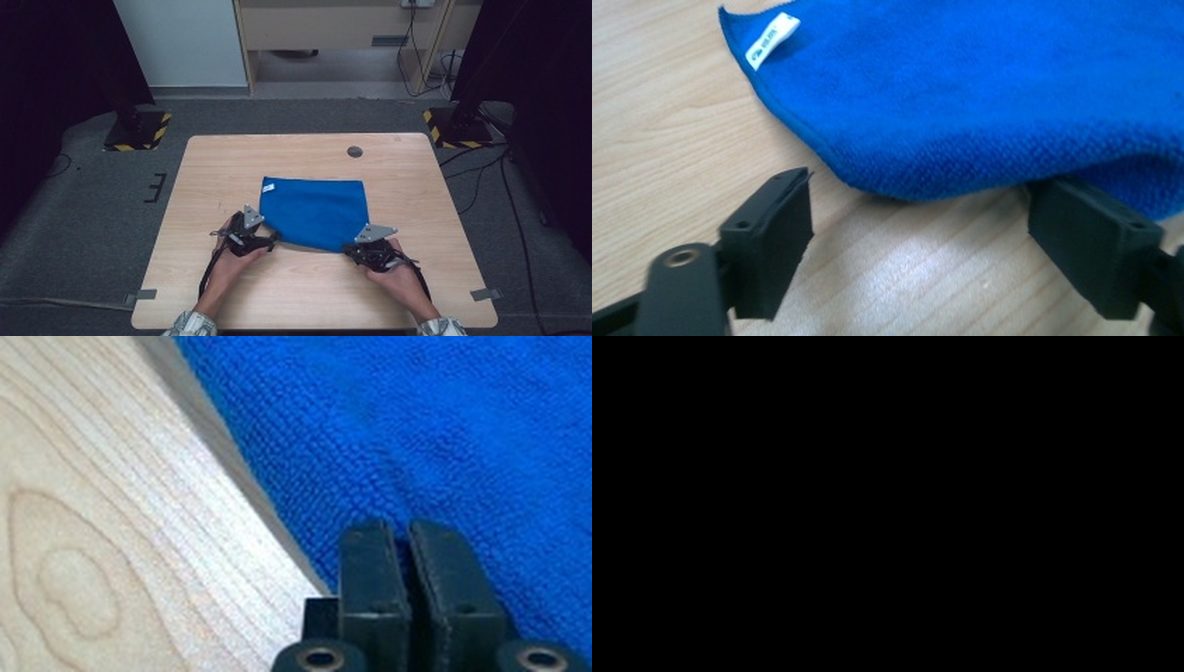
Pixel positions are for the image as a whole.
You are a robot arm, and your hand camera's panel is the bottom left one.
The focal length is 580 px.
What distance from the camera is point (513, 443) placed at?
4.82 inches

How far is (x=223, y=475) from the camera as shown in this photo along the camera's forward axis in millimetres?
134

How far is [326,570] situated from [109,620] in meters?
0.046

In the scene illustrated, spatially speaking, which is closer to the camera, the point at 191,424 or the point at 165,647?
the point at 165,647

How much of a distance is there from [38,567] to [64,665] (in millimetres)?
24

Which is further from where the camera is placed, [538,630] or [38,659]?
[38,659]

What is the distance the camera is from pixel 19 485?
0.140 metres

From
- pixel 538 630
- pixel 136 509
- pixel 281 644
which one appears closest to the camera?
pixel 538 630

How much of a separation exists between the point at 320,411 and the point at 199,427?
0.110 feet

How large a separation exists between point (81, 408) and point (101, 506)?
3.2 cm

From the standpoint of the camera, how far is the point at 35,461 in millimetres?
143

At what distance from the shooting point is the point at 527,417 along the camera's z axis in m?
0.129

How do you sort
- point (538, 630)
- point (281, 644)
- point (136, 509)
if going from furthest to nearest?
point (136, 509) → point (281, 644) → point (538, 630)

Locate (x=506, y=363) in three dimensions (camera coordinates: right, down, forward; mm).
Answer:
(54, -36, 144)

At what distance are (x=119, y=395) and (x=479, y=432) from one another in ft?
0.297

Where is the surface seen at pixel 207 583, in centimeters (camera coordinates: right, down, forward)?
(-1.8, 1.7, 12.1)

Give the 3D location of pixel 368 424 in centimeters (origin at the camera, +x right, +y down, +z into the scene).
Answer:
(1.7, -1.8, 12.9)

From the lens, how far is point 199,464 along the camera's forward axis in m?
0.139

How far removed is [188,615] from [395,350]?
84 millimetres

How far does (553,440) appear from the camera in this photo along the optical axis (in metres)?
0.122

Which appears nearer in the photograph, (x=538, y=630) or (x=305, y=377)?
(x=538, y=630)

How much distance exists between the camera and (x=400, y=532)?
0.331 ft

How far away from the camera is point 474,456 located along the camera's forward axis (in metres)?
0.120
